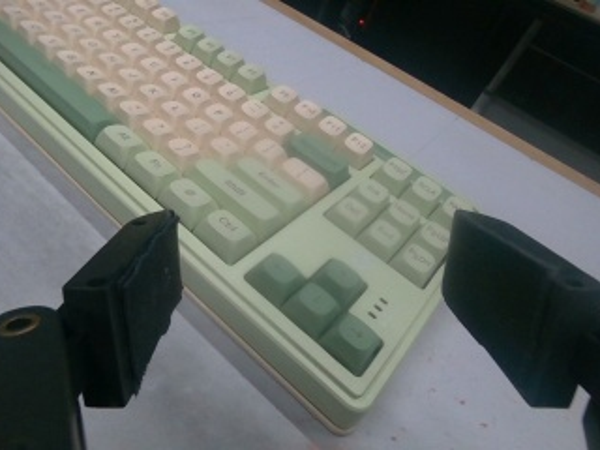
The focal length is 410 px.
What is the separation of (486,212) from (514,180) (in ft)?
0.241

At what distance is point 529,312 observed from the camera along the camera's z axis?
77 millimetres

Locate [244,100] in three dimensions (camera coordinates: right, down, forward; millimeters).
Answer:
(-33, -73, 239)

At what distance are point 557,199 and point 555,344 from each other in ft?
1.094

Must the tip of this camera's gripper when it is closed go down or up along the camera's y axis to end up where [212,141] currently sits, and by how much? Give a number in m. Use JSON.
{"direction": "up", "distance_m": 0.049}

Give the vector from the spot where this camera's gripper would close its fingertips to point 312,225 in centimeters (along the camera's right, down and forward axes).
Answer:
(0.2, -0.6, 8.1)

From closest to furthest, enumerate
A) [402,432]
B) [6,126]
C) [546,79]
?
[402,432] → [6,126] → [546,79]

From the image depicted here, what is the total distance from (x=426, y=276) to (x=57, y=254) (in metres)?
0.161

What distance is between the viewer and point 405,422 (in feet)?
0.543

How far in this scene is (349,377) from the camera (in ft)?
0.480

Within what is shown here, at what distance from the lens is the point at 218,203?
0.603 feet

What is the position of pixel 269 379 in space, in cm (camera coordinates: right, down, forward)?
(-1.2, 6.1, 15.9)

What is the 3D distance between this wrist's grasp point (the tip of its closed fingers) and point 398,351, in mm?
74

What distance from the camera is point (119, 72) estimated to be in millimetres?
224

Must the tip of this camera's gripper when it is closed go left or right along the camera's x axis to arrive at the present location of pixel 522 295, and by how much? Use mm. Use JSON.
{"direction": "right", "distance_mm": 39}

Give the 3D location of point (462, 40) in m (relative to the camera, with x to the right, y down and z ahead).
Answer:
(0.583, -0.666, 1.491)

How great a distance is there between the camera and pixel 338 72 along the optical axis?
40.6cm

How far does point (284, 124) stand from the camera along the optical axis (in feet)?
0.756

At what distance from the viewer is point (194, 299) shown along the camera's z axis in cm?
16.9

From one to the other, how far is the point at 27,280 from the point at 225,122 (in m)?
0.123

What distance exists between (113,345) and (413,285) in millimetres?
145

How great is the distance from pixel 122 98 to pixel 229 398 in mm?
160

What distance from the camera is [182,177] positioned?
19.0 cm

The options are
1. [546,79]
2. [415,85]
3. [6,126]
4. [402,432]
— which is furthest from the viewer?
[546,79]

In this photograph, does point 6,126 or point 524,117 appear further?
point 524,117

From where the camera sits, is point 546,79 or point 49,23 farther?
point 546,79
